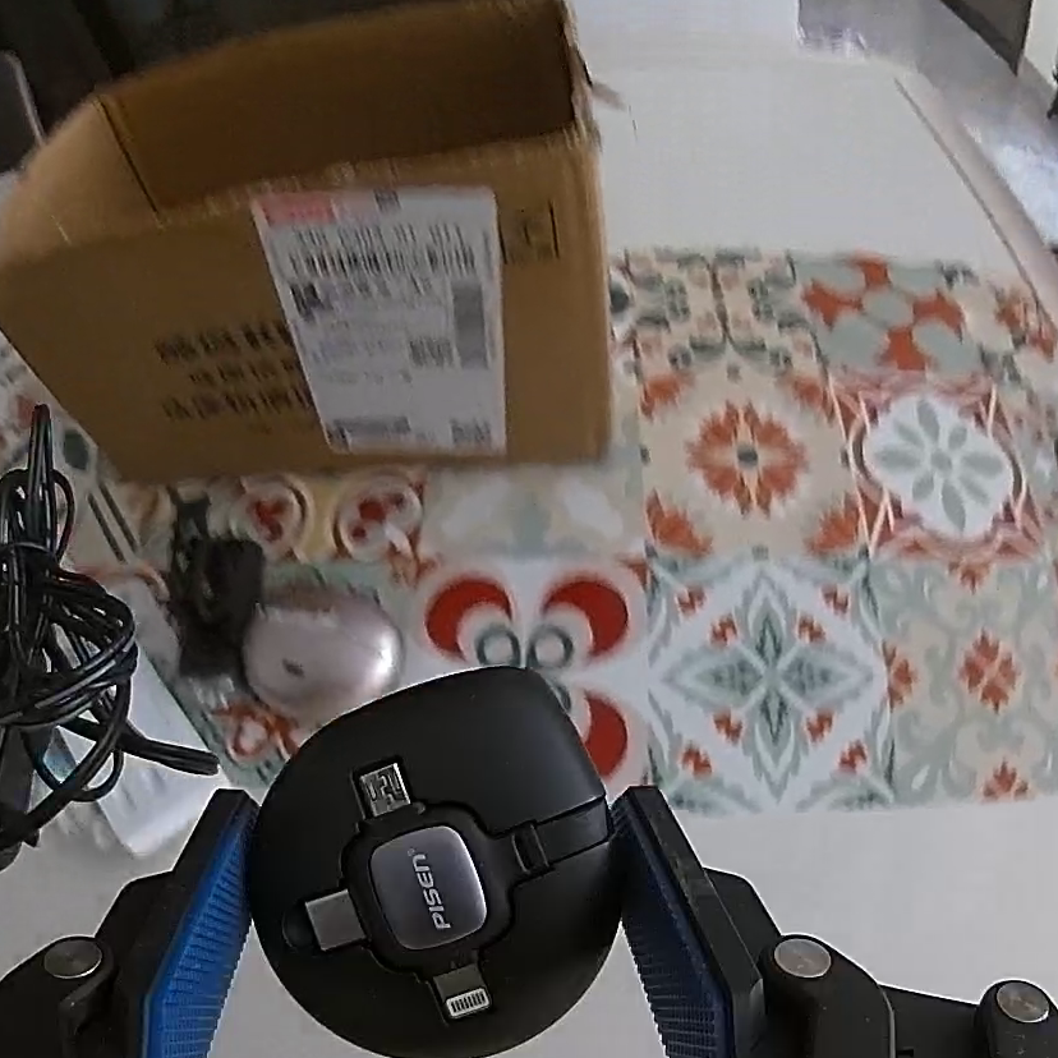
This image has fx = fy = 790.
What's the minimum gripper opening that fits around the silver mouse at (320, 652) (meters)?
about 0.059 m
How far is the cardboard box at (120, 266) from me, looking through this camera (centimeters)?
about 23.2 cm
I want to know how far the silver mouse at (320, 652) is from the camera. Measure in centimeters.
about 27.3 cm
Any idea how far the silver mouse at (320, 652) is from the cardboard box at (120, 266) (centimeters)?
about 15.1 cm
